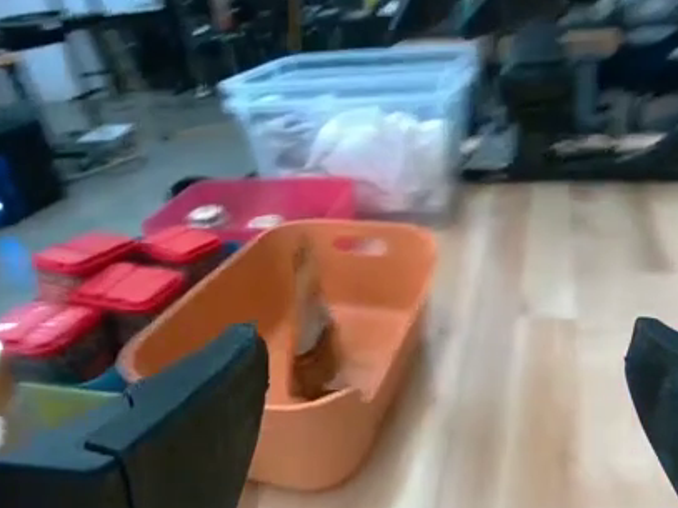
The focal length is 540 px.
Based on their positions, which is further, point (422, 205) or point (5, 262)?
point (5, 262)

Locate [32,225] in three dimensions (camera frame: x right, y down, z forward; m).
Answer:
(-1.713, -0.159, 3.221)

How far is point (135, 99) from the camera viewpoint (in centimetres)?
477.8

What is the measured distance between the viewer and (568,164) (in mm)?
683

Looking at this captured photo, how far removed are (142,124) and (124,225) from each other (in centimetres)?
196.0

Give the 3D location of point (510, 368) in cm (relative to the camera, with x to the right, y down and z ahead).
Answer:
(13.4, 8.9, 40.8)

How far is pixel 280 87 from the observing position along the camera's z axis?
2.279ft

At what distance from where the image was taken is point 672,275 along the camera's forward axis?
0.481 m

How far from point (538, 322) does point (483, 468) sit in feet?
0.541

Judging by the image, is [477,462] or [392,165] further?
[392,165]

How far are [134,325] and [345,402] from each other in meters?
0.172

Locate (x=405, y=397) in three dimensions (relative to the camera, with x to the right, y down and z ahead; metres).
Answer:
(0.050, 0.107, 0.399)

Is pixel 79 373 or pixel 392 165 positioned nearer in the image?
pixel 79 373

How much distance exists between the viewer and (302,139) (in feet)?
1.956

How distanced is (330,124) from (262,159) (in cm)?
9.5

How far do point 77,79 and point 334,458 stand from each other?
5.021 meters

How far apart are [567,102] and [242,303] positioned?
445 mm

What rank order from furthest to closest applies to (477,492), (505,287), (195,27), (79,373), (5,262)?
(195,27) > (5,262) > (505,287) > (79,373) > (477,492)

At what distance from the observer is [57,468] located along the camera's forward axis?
0.173ft

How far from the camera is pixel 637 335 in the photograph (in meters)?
0.099

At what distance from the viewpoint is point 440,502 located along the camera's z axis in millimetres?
317

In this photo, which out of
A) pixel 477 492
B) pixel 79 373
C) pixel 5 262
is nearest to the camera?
pixel 477 492

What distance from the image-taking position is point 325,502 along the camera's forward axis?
1.085 ft
